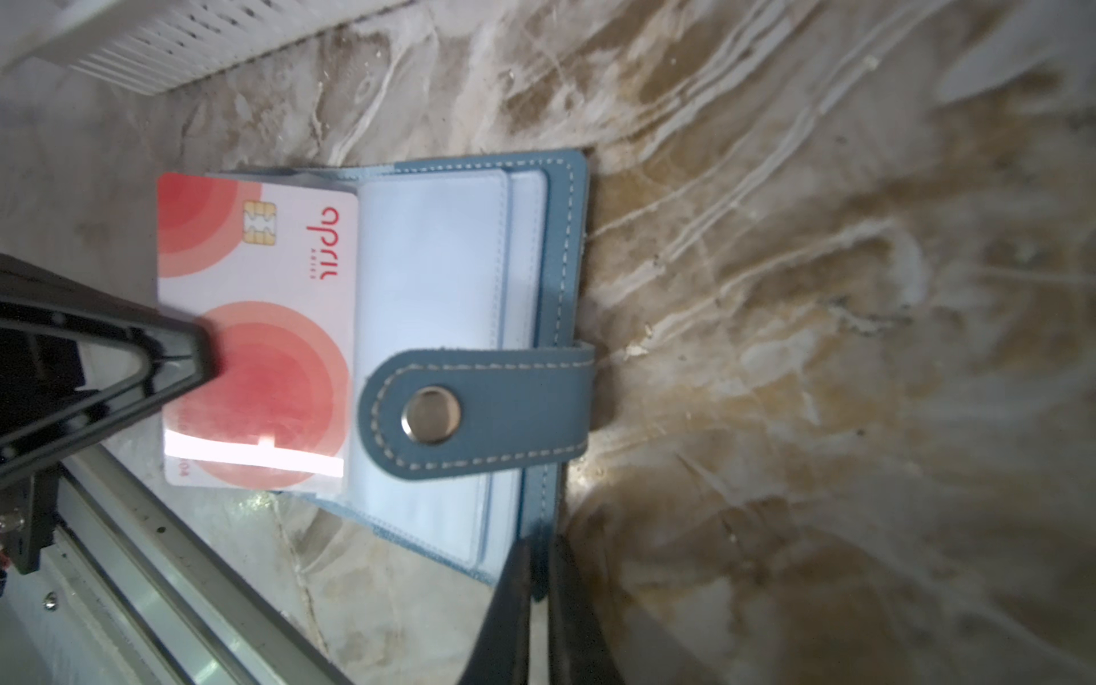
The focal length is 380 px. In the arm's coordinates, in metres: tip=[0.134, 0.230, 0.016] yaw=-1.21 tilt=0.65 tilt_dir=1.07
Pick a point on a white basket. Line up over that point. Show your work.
White basket: pixel (146, 46)
Where the gripper would land: (543, 550)
Offset right in the image ≈ -0.131 m
Offset up in the image ≈ 0.142 m
Image right, in the arm's axes = (cos(yaw), sin(yaw)) = (cos(-1.21), sin(-1.21)) = (0.353, -0.936)
Image up, in the arm's axes = (-sin(yaw), cos(yaw)) = (0.936, 0.353)
Move = offset right · image right + offset up · image up = -0.131 · (0.353, -0.936) + 0.142 · (0.936, 0.353) = (0.087, 0.173) m
New position = tip + move = (0.134, 0.230) + (0.087, 0.173) = (0.221, 0.403) m
Length of the move = √(0.087² + 0.173²) = 0.194 m
Lined up already (within 0.02 m)? 0.194 ≥ 0.02, so no
